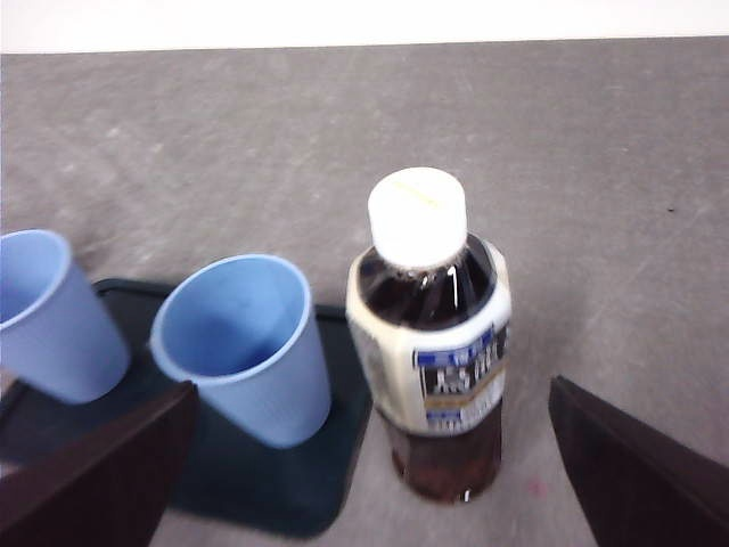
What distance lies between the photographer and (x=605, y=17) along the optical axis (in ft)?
1.901

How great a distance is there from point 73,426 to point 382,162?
33.8cm

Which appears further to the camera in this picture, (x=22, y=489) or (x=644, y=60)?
(x=644, y=60)

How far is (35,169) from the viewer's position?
0.574 meters

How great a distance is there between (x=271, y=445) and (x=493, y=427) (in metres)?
0.150

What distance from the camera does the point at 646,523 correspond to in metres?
0.086

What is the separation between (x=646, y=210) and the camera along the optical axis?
0.417 metres

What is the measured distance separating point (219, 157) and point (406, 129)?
19.9 cm

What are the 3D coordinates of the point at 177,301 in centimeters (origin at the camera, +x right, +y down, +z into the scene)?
(-10.7, 1.6, 28.1)

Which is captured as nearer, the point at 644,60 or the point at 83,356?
the point at 83,356

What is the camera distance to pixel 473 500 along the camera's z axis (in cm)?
29.5

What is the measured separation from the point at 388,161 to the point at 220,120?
0.219 meters

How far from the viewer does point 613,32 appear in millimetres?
589

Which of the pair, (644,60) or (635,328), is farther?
(644,60)

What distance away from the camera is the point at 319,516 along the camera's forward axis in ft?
0.972

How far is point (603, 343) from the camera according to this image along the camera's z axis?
34.7 centimetres

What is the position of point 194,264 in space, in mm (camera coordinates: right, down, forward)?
(-156, -6, 447)
